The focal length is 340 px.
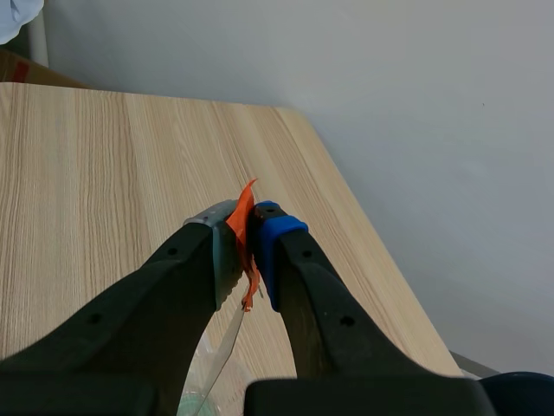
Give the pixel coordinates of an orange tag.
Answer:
(241, 212)

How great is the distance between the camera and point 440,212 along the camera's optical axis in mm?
907

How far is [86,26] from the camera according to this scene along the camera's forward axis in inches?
31.53

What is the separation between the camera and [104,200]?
473mm

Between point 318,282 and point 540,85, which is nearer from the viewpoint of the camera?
point 318,282

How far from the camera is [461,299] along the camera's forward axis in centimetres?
112.3

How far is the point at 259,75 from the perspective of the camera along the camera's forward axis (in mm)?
775

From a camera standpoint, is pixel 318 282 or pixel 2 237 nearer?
pixel 318 282

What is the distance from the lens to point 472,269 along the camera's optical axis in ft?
3.35

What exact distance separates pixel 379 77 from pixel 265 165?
1.044 ft

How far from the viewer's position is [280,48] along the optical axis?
723mm

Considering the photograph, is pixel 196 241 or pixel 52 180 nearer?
pixel 196 241

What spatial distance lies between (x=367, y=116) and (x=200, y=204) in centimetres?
45.7

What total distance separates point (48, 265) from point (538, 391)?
0.67 meters

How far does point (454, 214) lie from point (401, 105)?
1.155ft

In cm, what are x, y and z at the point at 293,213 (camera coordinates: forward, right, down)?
(59.0, 1.9, 1.4)

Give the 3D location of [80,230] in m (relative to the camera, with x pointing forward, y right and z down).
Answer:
(0.434, -0.260, 0.032)

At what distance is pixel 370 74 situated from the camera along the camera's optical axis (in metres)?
0.72
